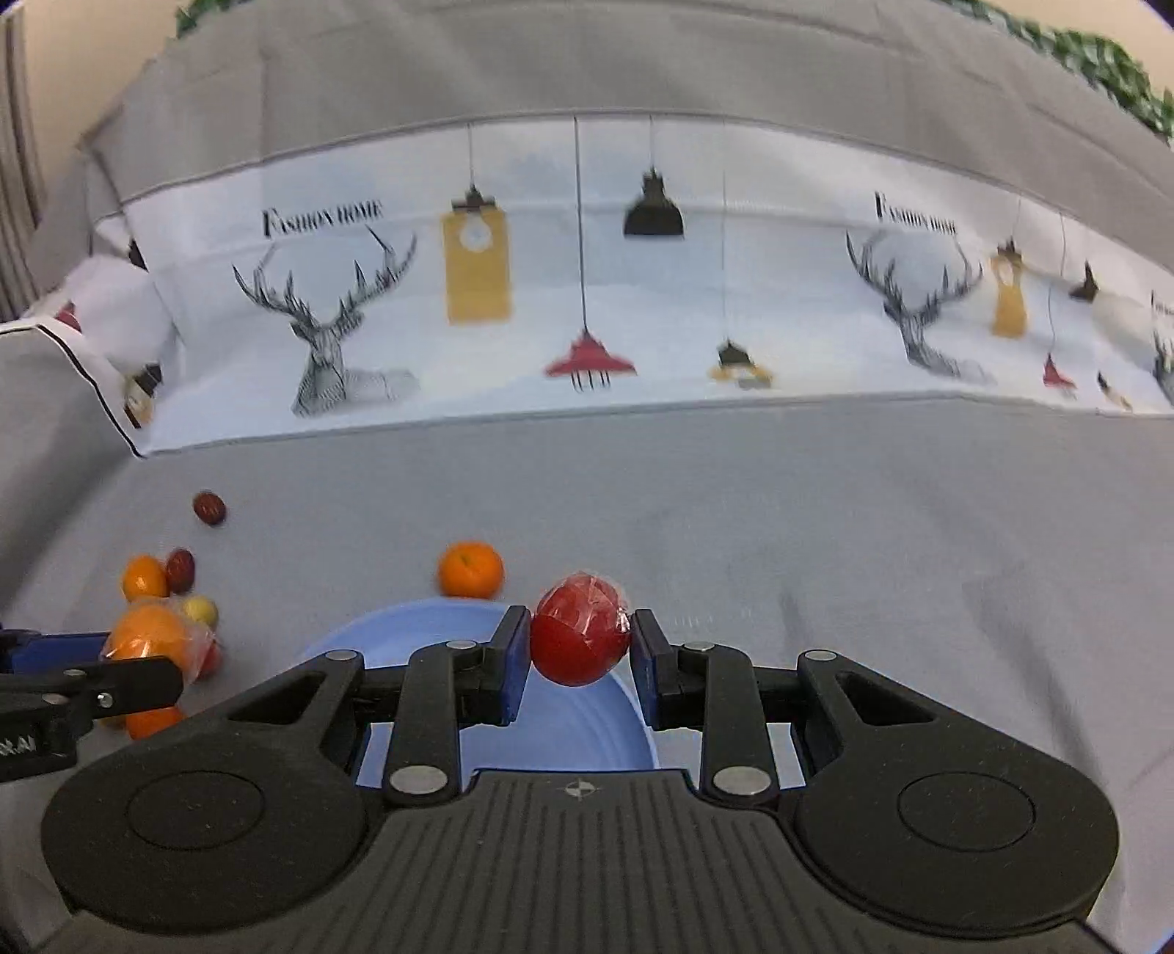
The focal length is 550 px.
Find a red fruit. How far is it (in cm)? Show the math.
Pixel: (580, 637)
Edges: (538, 671), (617, 592)
Size in pixels = sqrt((617 - 538)^2 + (671 - 592)^2) = 112 px
Physical size ≈ 2.9 cm
Depth = focal length * physical size / size in pixels = 550 * 2.9 / 112 = 14.2 cm
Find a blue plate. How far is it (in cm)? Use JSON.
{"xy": [593, 726], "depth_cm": 25.1}
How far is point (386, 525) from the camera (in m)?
0.36
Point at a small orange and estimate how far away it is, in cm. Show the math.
Pixel: (470, 568)
Edges: (437, 569), (503, 569)
Size in pixels = 503 - 437 = 66 px
Physical size ≈ 3.9 cm
Depth = focal length * physical size / size in pixels = 550 * 3.9 / 66 = 32.5 cm
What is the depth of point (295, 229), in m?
0.45
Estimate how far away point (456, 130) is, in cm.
42.1
